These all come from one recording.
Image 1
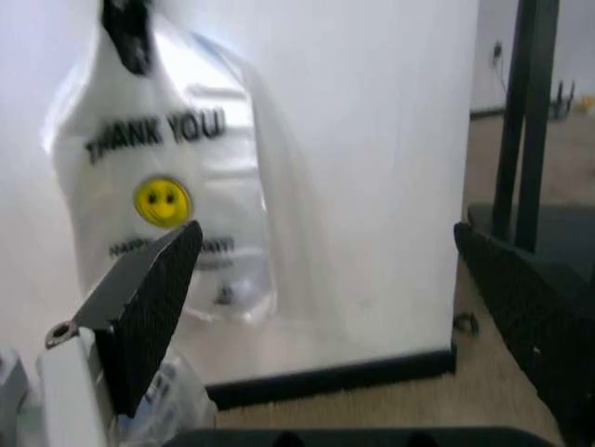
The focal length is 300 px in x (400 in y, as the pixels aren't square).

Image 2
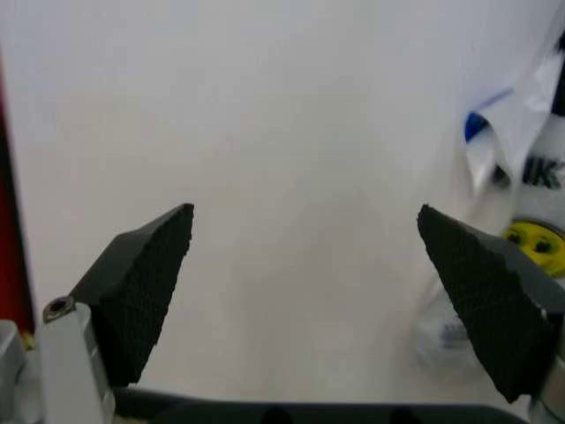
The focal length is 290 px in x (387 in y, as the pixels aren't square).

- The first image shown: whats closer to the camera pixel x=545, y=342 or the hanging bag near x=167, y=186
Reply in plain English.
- Pixel x=545, y=342, I think.
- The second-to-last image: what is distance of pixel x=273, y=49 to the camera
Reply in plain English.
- That's 453 millimetres.
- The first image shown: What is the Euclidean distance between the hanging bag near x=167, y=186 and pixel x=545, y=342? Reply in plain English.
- Approximately 475 millimetres.
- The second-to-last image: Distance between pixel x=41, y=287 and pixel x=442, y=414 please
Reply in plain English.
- Looks like 758 millimetres.
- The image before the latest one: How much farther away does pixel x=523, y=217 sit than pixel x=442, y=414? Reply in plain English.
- 300 millimetres more distance.
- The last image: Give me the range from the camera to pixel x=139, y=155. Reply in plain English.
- Maybe 442 millimetres.
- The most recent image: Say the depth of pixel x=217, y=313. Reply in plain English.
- Pixel x=217, y=313 sits about 499 millimetres away.
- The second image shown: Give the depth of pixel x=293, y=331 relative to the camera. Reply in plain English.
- I'd estimate 501 millimetres.
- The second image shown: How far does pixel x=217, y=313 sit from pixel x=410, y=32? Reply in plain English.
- It comes to 437 millimetres.
